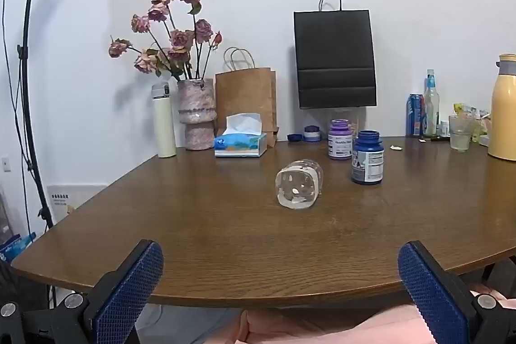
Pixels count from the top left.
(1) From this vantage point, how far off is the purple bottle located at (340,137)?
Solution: approximately 69.5 cm
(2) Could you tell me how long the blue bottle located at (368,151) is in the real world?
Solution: approximately 10.3 cm
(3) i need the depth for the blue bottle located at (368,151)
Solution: approximately 50.5 cm
